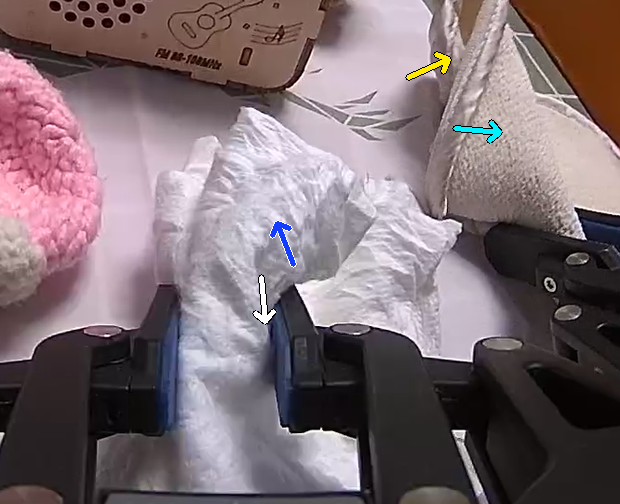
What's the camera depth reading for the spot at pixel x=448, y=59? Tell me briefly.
Maybe 0.228 meters.

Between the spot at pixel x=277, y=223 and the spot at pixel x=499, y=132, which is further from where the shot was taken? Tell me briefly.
The spot at pixel x=499, y=132 is further.

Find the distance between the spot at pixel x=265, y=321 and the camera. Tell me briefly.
I'd say 0.137 meters.

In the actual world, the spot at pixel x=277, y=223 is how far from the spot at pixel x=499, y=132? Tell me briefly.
I'd say 0.102 meters.

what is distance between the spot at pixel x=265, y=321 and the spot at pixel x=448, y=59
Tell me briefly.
approx 0.133 meters

